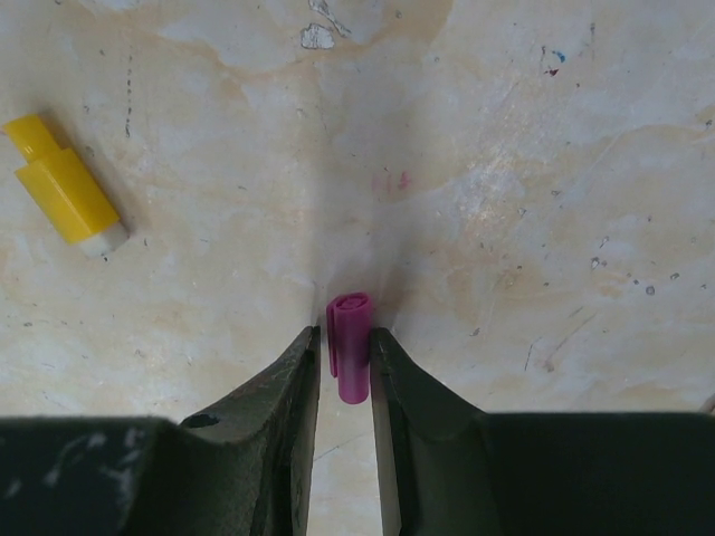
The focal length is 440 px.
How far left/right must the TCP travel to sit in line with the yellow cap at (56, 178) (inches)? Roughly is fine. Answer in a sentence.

Seen from the wrist camera, the yellow cap at (56, 178) is offset from the fingertips by 3 inches left.

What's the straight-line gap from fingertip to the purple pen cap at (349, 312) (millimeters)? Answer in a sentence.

Measured at the fingertips, my distance to the purple pen cap at (349, 312) is 14 millimeters.

